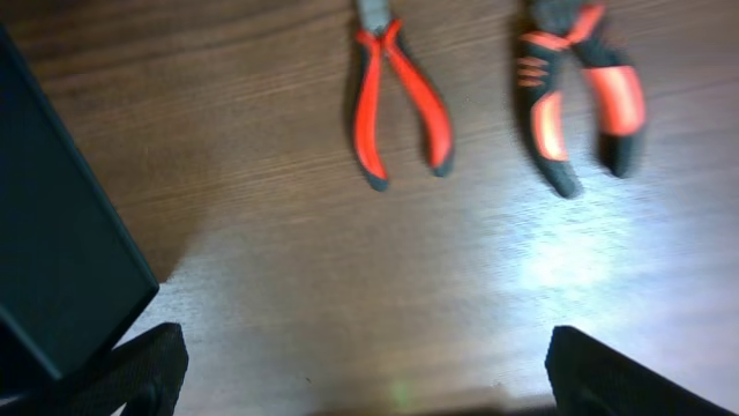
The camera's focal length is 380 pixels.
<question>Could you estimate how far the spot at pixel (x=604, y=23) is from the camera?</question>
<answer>~181mm</answer>
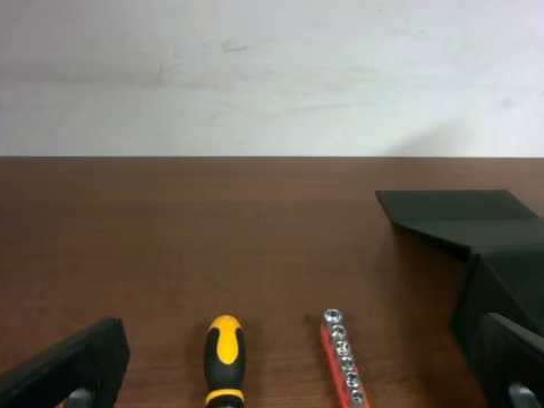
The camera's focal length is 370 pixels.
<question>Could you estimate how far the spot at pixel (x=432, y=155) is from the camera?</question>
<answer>~628mm</answer>
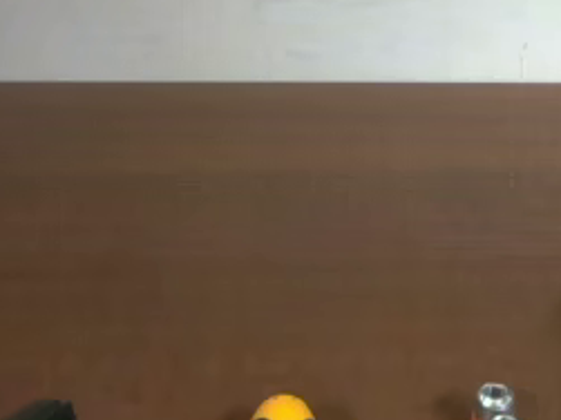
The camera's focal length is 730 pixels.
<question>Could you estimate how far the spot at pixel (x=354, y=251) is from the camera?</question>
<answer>~414mm</answer>
